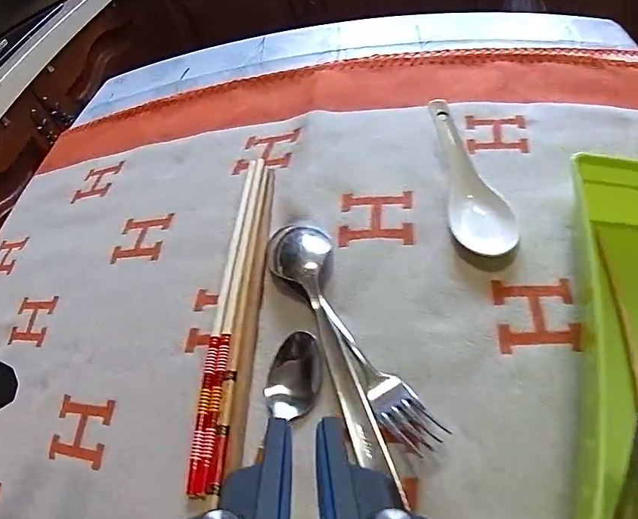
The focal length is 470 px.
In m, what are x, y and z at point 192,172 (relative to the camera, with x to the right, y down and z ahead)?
(-0.102, -0.072, 0.362)

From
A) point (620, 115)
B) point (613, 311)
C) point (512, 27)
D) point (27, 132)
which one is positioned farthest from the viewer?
point (27, 132)

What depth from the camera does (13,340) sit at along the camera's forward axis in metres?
0.301

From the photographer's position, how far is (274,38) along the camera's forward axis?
0.503 m

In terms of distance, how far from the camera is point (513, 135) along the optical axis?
30.5 centimetres

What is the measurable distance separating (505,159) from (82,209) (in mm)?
348

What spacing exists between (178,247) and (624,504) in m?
0.301

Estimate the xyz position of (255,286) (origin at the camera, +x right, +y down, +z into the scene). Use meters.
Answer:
(-0.037, 0.016, 0.269)

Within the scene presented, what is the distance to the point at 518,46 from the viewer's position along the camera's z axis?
0.386 m

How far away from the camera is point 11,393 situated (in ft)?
0.535

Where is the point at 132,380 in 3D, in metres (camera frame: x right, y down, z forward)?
(-0.111, 0.070, 0.253)

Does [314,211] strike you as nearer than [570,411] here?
No

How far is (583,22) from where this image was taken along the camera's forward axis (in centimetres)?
40.9

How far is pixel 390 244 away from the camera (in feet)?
0.881

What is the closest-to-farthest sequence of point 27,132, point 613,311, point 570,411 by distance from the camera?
1. point 570,411
2. point 613,311
3. point 27,132

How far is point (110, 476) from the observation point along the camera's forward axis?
21.6cm

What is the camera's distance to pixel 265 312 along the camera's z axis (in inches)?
10.21

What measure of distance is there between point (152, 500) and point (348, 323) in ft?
0.461

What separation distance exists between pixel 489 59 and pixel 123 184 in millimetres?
345

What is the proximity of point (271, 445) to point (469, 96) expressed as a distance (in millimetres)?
327

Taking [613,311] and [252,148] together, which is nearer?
[613,311]

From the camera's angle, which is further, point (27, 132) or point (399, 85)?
point (27, 132)

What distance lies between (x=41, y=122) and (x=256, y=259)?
1.665ft
